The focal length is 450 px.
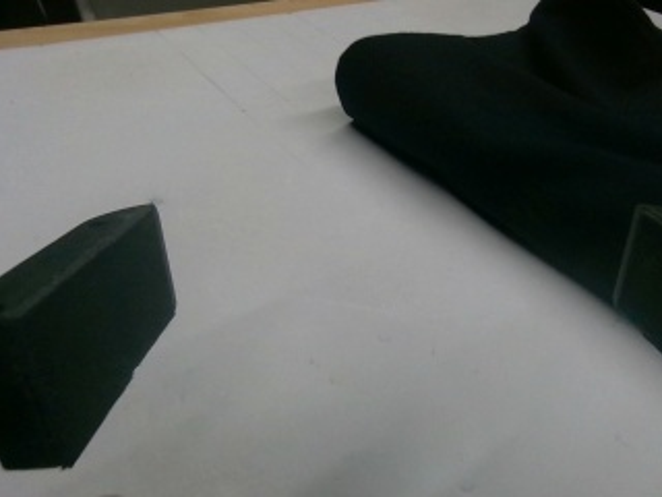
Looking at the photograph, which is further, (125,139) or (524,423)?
(125,139)

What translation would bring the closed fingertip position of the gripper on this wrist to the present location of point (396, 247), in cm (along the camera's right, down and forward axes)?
(1.4, 0.4, 8.6)

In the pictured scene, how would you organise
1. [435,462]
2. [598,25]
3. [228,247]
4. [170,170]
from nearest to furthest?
[435,462] → [228,247] → [170,170] → [598,25]

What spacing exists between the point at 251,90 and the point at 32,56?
0.499 ft

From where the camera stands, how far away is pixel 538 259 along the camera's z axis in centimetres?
19.0

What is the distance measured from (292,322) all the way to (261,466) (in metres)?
0.051

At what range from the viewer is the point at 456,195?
223 mm

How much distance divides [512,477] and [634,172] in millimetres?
131

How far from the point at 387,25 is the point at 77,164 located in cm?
30.0

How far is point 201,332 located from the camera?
0.527 ft

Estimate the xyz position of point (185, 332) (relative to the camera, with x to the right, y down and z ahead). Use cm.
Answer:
(-5.0, 2.9, 16.1)

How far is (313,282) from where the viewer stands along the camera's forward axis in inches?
7.02

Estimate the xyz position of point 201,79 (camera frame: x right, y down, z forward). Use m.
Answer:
(-0.085, -0.111, 0.305)

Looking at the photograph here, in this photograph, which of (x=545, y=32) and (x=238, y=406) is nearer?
(x=238, y=406)

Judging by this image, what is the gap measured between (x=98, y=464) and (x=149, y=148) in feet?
0.535

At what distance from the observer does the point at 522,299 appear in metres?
0.174

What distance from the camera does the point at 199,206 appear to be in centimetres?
21.0

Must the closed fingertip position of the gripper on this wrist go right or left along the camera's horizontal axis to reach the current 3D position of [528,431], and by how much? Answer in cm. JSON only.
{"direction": "right", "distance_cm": 4.7}

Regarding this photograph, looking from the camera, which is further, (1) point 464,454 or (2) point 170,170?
(2) point 170,170

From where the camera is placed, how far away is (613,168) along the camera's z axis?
0.177 metres

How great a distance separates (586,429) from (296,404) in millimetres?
93

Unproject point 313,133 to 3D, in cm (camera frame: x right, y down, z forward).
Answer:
(-1.0, -6.6, 26.2)

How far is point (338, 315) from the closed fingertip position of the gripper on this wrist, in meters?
0.068

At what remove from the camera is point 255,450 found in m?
0.131

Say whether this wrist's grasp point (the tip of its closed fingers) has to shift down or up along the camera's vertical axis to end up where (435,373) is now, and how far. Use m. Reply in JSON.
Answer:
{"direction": "down", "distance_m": 0.047}

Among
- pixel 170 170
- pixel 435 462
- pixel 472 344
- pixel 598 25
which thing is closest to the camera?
pixel 435 462

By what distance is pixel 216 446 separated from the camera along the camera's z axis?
0.435 feet
